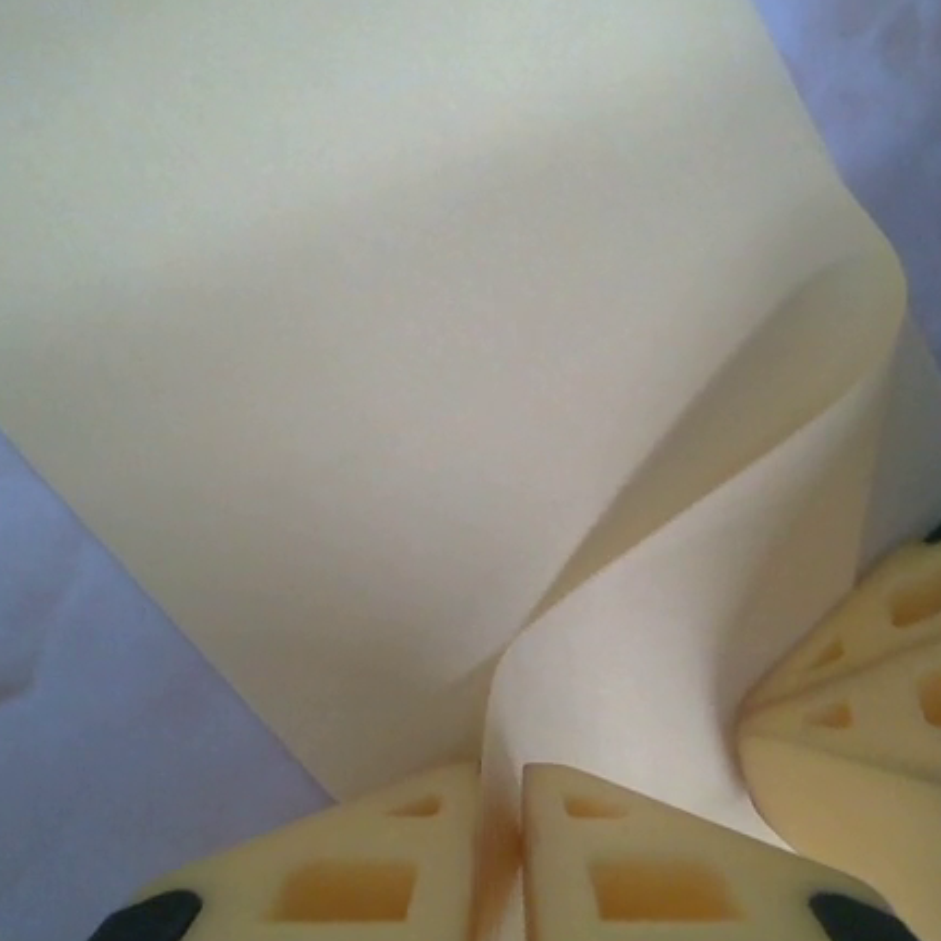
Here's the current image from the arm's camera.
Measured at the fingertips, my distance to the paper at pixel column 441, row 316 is 5.4 cm.
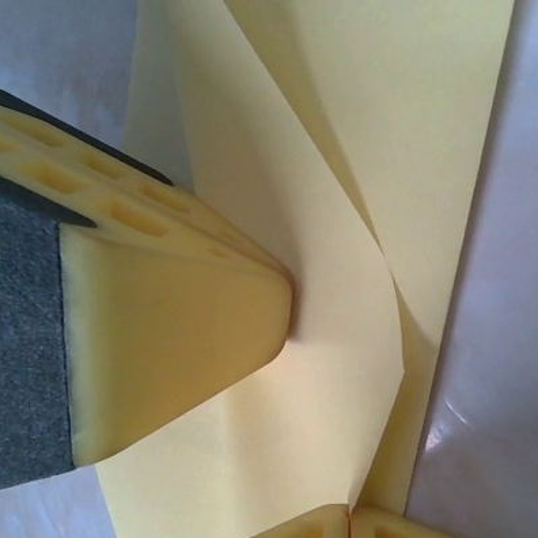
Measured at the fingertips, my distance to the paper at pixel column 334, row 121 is 7.0 cm.
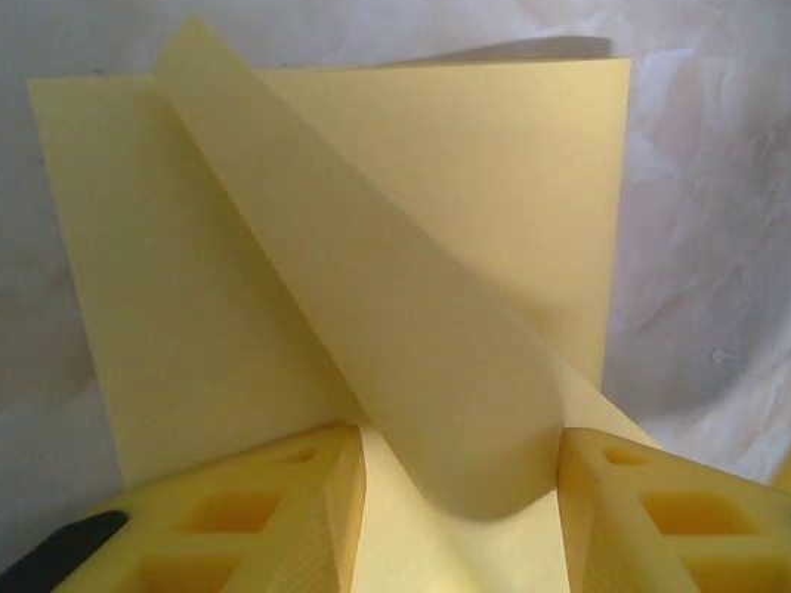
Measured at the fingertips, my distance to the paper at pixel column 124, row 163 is 6.4 cm.
